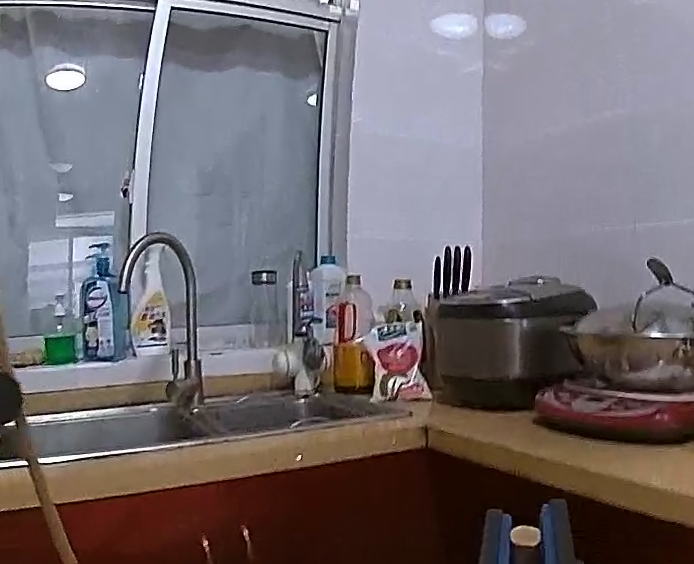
Determine the distance from the surface at (x=554, y=3) to the surface at (x=188, y=520).

161 cm

How much distance separates the camera from the surface at (x=524, y=448)?

84 cm

Need the farther of the surface at (x=298, y=293) and the surface at (x=188, y=520) from the camera.

The surface at (x=298, y=293)

What depth would a depth sensor at the camera report for the surface at (x=664, y=123)?

126 cm

Depth check: which is nearer the camera, the surface at (x=175, y=373) or the surface at (x=91, y=212)?

The surface at (x=175, y=373)

